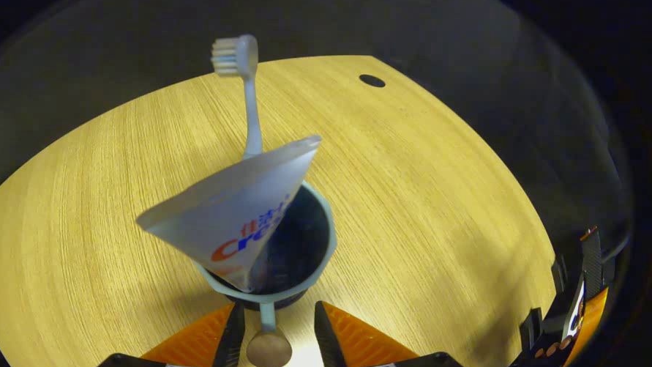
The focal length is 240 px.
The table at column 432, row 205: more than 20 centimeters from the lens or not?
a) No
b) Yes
b
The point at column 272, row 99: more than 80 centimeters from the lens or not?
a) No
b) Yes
a
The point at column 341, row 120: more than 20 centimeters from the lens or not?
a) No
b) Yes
b
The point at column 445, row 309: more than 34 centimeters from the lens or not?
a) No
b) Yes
a
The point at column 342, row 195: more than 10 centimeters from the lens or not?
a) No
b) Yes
b
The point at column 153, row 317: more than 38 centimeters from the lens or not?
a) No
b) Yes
a
